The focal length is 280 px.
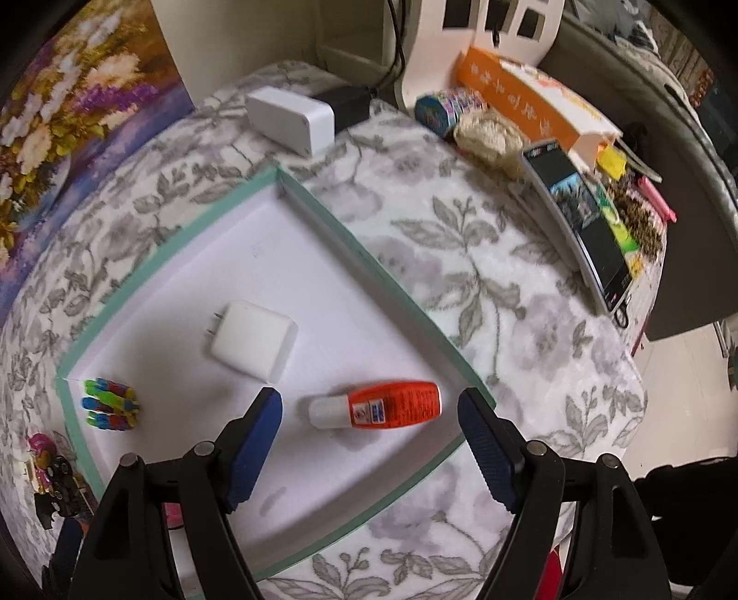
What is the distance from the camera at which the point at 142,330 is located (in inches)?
7.09

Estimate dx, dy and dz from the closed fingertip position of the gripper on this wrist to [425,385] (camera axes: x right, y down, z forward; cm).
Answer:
(3.2, 0.2, 2.7)

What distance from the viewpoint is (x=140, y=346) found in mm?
176

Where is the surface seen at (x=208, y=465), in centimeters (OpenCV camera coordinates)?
(-4.6, 4.3, 6.4)

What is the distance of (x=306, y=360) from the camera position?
0.584 ft

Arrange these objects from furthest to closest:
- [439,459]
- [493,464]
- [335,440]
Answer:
1. [335,440]
2. [439,459]
3. [493,464]

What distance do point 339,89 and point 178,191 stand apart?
0.199 meters

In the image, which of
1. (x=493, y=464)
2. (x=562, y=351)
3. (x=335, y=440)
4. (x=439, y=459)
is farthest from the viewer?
(x=562, y=351)

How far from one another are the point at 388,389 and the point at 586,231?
0.213m

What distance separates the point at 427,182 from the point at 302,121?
123mm

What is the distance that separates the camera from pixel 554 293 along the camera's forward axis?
0.653 ft

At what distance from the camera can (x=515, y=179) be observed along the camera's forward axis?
0.239 meters

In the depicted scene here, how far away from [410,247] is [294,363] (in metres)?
0.118

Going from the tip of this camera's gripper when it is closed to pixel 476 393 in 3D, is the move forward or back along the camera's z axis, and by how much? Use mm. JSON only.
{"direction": "back", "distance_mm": 28}

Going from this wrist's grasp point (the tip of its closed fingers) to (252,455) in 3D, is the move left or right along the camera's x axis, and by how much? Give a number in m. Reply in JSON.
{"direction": "left", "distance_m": 0.039}

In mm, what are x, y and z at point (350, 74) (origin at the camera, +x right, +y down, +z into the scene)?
(-28, -404, 341)

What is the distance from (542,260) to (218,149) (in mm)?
346

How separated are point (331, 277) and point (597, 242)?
0.231m

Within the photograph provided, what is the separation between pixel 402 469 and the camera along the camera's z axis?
6.23 inches

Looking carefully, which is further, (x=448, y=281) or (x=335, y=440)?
(x=448, y=281)

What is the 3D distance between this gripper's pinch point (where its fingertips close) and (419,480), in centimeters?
5.7

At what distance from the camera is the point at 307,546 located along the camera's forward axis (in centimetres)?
13.6

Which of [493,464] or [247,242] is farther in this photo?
[247,242]

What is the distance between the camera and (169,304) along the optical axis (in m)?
0.187

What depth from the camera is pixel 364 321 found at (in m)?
0.187

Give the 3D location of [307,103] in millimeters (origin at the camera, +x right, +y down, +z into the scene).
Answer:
(-54, -192, 197)

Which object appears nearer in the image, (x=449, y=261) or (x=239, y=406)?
(x=239, y=406)
